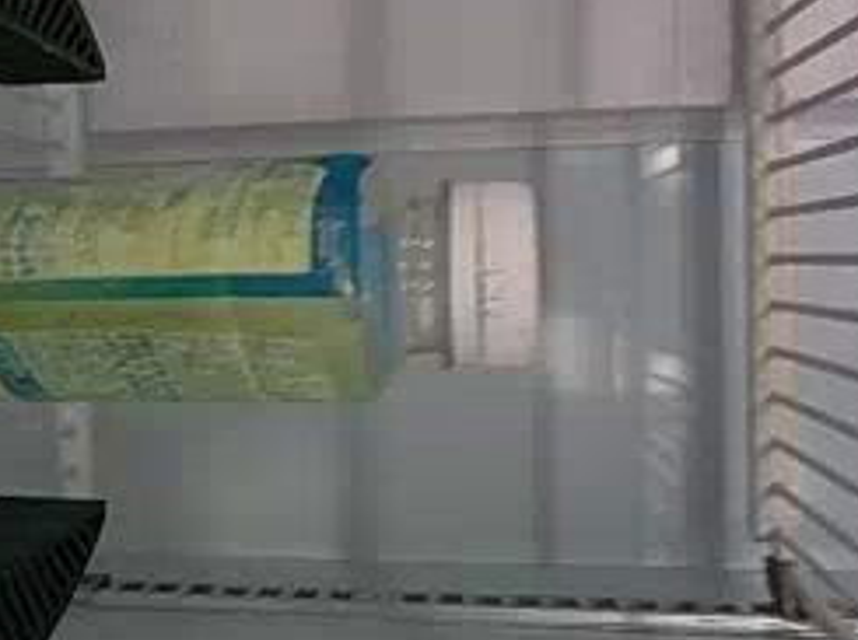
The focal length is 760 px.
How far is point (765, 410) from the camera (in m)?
0.28
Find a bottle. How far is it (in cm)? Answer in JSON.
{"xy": [218, 281], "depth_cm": 14.8}
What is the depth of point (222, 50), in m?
0.32
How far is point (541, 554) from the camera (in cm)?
32.9
